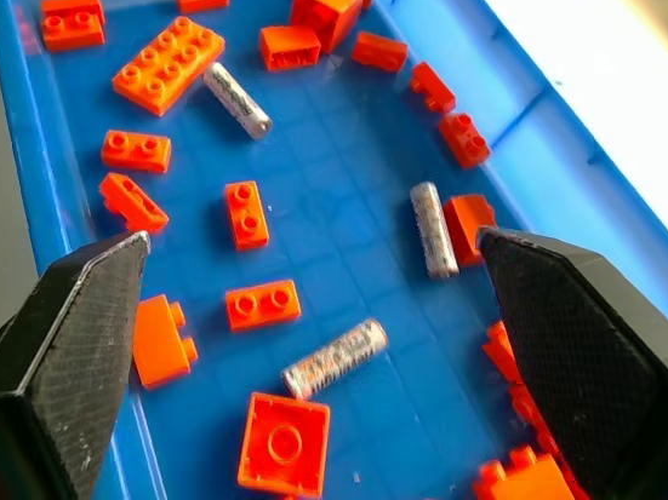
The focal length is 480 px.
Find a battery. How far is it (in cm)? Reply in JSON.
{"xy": [320, 369], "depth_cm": 18.8}
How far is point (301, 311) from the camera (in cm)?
21.2
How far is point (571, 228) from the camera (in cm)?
22.8
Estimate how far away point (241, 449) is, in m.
0.171
